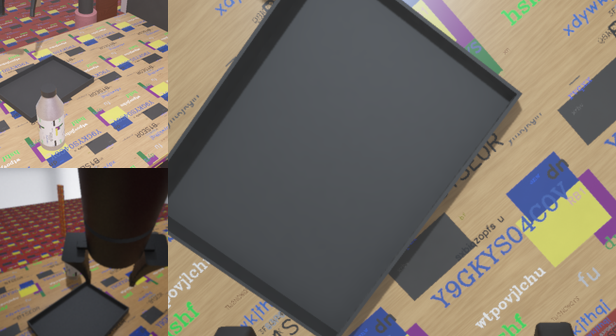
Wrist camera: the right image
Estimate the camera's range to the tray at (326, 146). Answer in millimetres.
Approx. 286 millimetres.

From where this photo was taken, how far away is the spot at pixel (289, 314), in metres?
Approx. 0.279 metres.

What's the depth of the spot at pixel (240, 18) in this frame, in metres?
Approx. 0.294 metres.

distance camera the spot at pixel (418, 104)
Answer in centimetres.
Approx. 27.6 centimetres.

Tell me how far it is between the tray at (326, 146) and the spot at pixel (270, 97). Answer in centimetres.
Approx. 5.2 centimetres.

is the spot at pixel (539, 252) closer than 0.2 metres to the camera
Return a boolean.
False

